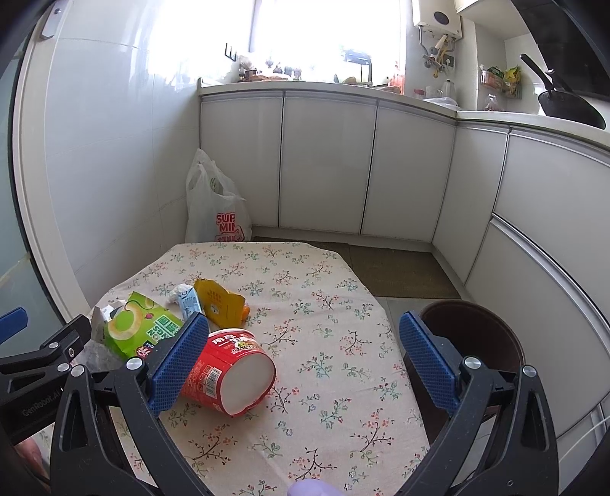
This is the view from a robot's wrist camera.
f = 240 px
(1) Tell me how far it is between the brown bin at (471, 336) and the point at (452, 327). Give it in cm.
Solution: About 5.6 centimeters.
(2) How far back from the lens is the point at (219, 203), in cm?
Solution: About 90.7 centimeters.
(3) What's the as-the-crow-flies distance from the point at (331, 420) to the point at (143, 156), in cm?
Solution: About 87.0 centimeters.
(4) Could you work out the distance between the point at (458, 113) and the point at (303, 113), in cm?
Solution: About 71.8 centimeters.
(5) Quick one: depth of the brown bin at (471, 336), in cm?
Solution: About 40.5 centimeters.
(6) What's the additional depth of the point at (458, 113) compared with the point at (452, 327), in cm?
Solution: About 35.0 centimeters.
